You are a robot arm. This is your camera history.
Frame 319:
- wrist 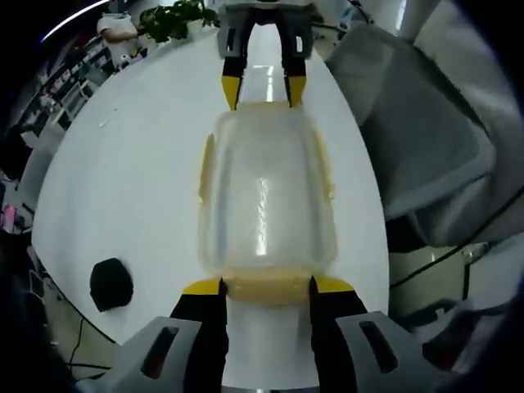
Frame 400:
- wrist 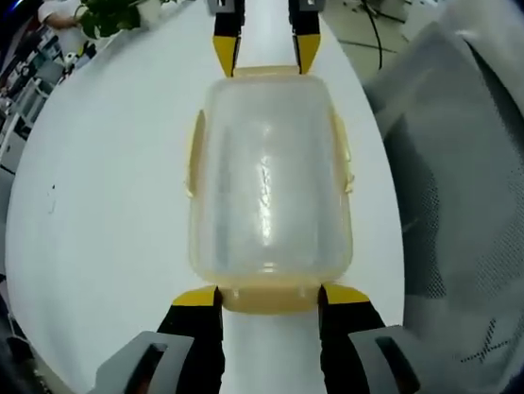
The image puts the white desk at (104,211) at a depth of 21.7 cm.
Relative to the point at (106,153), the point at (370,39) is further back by 124.6 cm.
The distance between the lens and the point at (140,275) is 19.0 cm.
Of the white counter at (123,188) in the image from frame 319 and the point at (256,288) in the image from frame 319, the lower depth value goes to the point at (256,288) in the image from frame 319.
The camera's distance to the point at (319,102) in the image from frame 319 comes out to 26.4 cm.
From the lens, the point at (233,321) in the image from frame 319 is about 14.3 cm away.
